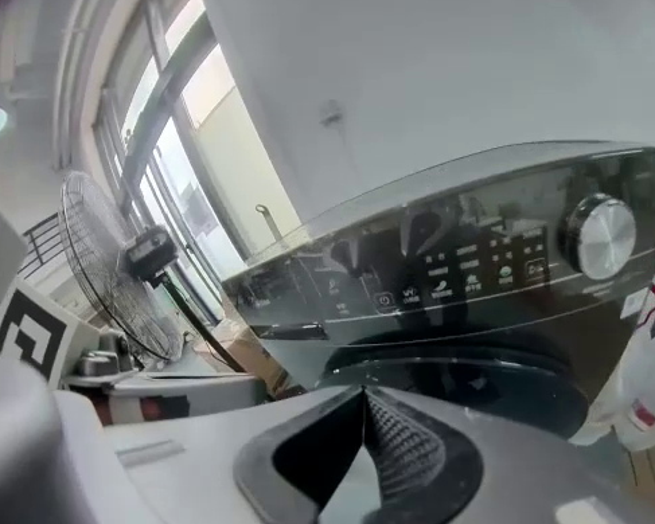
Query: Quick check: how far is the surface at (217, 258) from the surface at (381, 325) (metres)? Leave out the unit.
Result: 2.35
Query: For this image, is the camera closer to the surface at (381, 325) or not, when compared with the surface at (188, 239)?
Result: yes
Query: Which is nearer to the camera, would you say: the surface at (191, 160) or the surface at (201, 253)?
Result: surface at (191, 160)
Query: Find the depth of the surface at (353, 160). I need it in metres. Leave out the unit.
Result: 0.85
